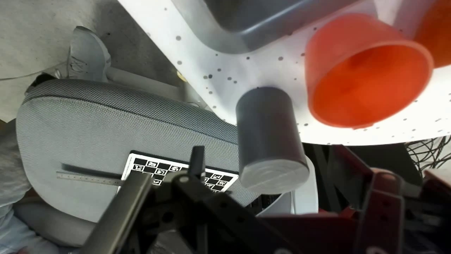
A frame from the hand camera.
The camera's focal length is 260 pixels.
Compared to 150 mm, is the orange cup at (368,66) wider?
No.

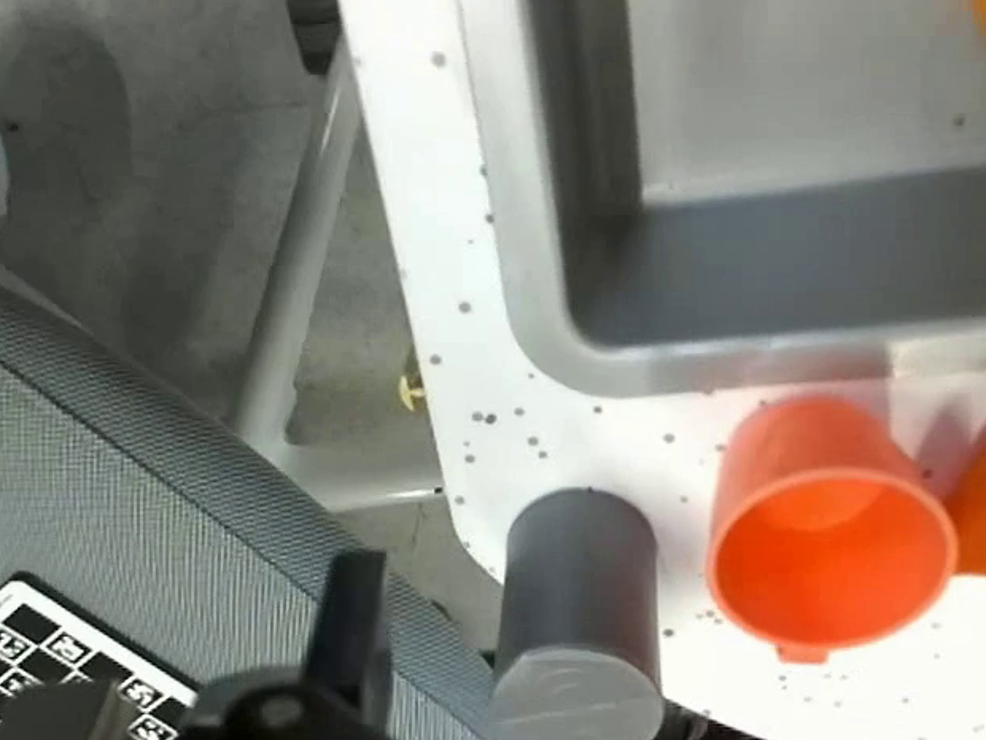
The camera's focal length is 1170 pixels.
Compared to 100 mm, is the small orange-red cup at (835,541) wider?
No.

